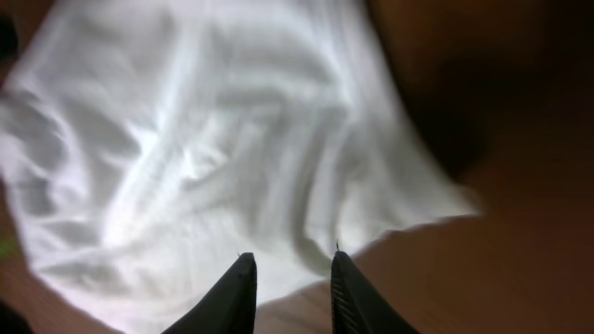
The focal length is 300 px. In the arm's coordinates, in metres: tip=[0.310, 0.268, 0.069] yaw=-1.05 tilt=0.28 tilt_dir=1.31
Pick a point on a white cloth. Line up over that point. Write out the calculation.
White cloth: at (209, 142)
Where the gripper would land: (323, 195)
Gap right in the picture ≈ -0.068 m
Gap up in the picture ≈ 0.028 m
Picture right, in the arm's axes = (cos(yaw), sin(yaw)) = (cos(-1.05), sin(-1.05)) = (0.498, -0.867)
Picture up, in the arm's axes = (-sin(yaw), cos(yaw)) = (0.867, 0.498)
Move = gap right × picture right + gap up × picture up = -0.068 × (0.498, -0.867) + 0.028 × (0.867, 0.498) = (-0.010, 0.073) m
New position = tip + move = (0.310, 0.268) + (-0.010, 0.073) = (0.300, 0.341) m
Length of the move = √((-0.010)² + 0.073²) = 0.074 m
Lined up before the move (within 0.02 m)? 0.074 ≥ 0.02, so no
